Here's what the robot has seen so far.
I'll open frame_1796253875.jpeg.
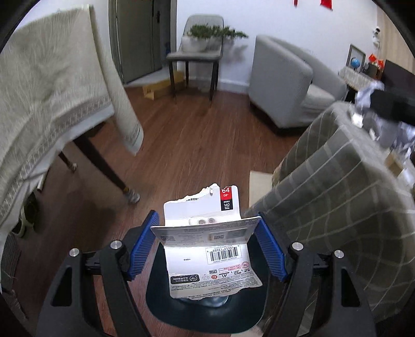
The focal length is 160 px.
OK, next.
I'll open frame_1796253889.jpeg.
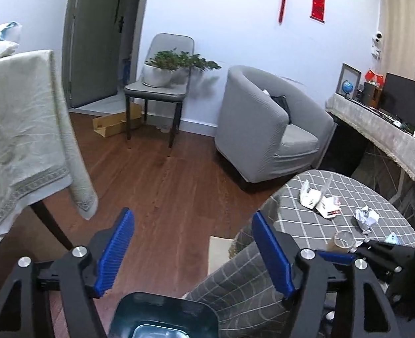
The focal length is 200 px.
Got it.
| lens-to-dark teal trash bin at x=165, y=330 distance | 0.503 m. |
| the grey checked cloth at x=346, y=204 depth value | 0.385 m. |
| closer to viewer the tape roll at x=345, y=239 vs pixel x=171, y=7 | The tape roll at x=345, y=239. |
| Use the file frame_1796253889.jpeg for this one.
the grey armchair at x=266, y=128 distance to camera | 0.976 m. |
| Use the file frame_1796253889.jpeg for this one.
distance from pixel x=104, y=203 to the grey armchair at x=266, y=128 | 0.899 m. |
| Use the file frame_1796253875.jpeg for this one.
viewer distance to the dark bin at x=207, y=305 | 0.390 m. |
